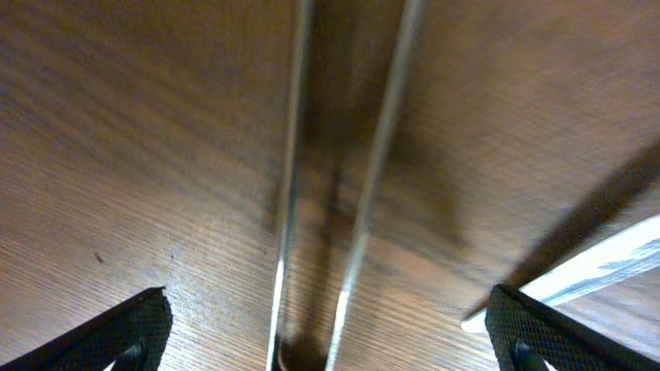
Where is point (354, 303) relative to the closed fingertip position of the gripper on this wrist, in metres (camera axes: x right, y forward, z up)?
(0.009, 0.029, -0.010)

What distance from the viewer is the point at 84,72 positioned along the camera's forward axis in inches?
4.89

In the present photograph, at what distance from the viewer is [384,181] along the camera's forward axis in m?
0.11

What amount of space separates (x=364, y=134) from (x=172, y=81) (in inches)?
2.78

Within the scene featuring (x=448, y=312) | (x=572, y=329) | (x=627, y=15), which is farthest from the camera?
(x=448, y=312)

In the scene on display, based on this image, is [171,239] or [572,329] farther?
[171,239]

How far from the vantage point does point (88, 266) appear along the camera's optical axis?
144mm

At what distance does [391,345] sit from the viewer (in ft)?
0.41

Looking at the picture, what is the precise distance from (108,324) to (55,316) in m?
0.12

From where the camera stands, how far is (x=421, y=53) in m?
0.10

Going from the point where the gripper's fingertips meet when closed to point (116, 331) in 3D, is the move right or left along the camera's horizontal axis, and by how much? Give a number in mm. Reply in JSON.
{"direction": "left", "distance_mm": 46}

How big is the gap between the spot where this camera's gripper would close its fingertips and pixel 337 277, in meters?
0.03

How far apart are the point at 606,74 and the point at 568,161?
0.084 ft

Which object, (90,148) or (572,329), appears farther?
(90,148)

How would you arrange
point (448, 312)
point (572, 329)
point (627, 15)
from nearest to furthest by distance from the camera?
point (572, 329) → point (627, 15) → point (448, 312)

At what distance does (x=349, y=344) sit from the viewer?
128 mm

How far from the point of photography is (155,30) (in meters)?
0.12

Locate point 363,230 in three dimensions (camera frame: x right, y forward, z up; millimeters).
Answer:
(11, 117, -15)

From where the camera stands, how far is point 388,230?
0.12 metres

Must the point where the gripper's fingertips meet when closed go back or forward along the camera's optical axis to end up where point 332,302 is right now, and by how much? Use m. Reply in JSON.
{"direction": "forward", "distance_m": 0.030}

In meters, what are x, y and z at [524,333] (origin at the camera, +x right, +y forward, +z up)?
(0.046, 0.078, -0.035)

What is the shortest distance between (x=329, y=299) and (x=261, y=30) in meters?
0.10

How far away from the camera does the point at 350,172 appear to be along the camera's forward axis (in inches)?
4.46

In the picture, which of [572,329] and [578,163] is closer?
[572,329]

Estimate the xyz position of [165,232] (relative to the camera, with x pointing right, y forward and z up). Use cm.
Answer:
(-6.6, 13.3, -1.8)

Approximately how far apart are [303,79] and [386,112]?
0.03m

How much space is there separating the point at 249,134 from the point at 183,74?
0.03 metres
